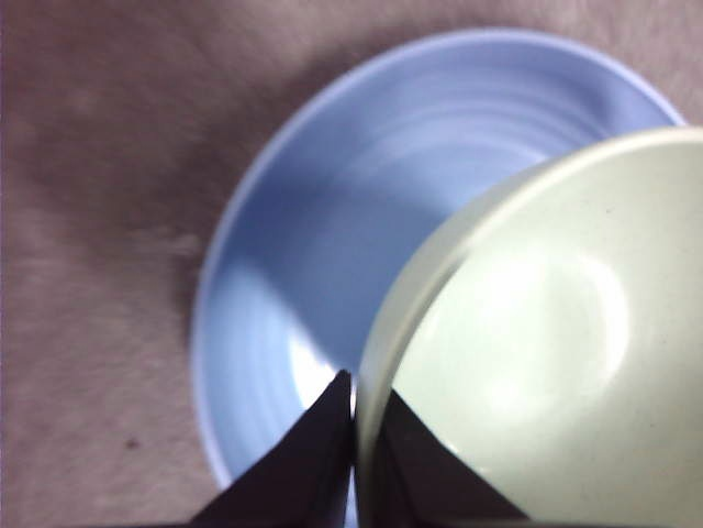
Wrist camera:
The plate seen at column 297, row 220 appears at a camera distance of 16.4 cm.
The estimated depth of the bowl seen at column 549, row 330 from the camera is 16.3 cm.
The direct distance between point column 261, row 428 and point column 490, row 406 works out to 7.6 cm.
